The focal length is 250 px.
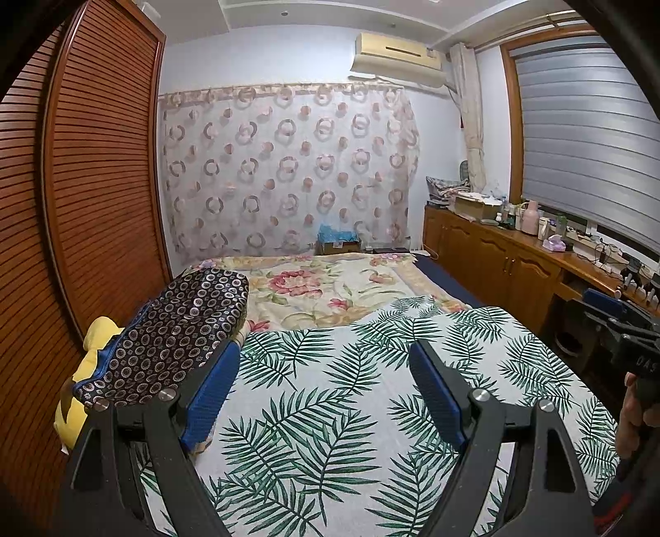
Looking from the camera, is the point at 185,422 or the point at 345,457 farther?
the point at 345,457

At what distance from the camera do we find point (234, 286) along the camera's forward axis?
408mm

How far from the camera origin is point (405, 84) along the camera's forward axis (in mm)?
1767

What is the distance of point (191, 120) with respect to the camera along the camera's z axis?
63.24 inches

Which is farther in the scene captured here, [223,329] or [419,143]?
[419,143]

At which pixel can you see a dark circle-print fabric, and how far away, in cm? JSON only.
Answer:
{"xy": [173, 331], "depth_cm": 29.2}

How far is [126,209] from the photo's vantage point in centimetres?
76.9

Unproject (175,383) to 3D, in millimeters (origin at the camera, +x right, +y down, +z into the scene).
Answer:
(-161, 115, 227)

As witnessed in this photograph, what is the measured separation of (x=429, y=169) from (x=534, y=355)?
2256 mm

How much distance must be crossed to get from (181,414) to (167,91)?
2.51m

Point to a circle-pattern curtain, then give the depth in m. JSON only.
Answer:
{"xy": [289, 165], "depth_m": 1.940}

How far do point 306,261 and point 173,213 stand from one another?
132.6 centimetres

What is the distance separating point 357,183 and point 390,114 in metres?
0.73

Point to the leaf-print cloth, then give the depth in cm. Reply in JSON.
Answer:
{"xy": [330, 413], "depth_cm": 28.1}

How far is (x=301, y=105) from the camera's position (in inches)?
68.71

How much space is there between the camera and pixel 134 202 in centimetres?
82.9

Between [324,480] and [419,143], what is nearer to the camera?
[324,480]

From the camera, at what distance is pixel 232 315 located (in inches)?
13.92

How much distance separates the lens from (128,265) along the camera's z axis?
31.36 inches

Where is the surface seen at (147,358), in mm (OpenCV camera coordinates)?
(-219, 100, 252)

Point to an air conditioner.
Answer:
[396, 54]

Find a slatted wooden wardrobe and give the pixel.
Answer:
(95, 186)
